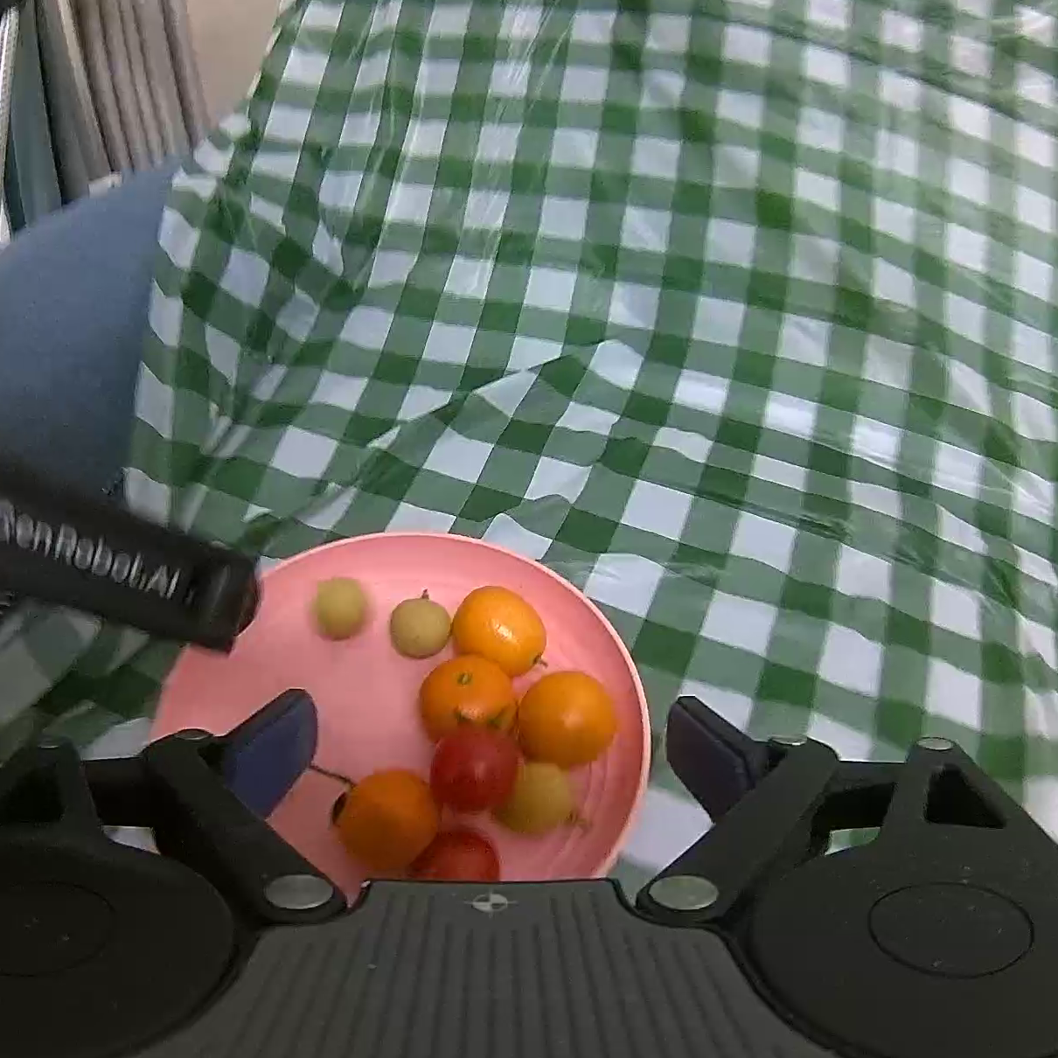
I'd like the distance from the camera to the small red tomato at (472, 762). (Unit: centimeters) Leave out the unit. 22.3
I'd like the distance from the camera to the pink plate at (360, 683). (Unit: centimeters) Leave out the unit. 27.7
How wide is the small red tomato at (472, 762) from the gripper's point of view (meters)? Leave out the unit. 0.030
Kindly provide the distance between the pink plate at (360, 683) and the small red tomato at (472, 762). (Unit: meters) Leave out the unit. 0.076
